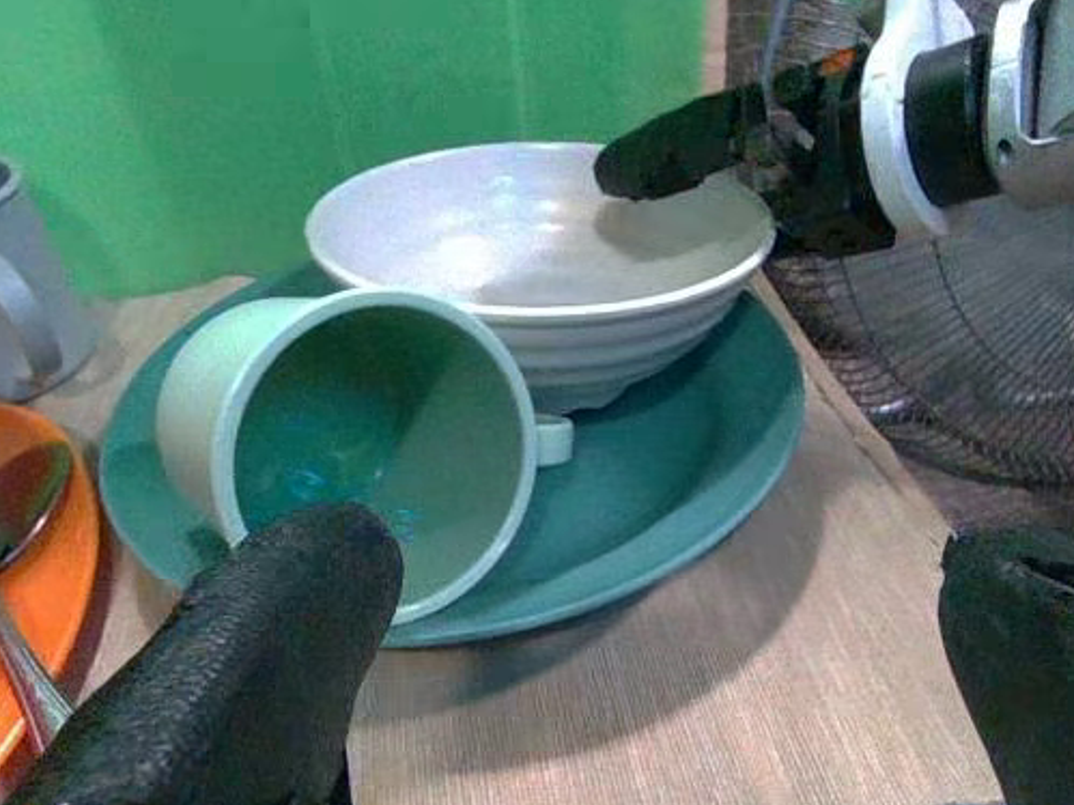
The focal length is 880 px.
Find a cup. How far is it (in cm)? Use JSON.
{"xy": [377, 399], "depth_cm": 26.9}
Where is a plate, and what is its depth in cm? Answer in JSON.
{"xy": [683, 455], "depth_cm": 30.4}
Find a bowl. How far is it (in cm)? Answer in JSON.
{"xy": [597, 287], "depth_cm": 35.6}
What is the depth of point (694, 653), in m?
0.252
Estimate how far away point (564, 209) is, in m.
0.373
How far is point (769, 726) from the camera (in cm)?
23.4
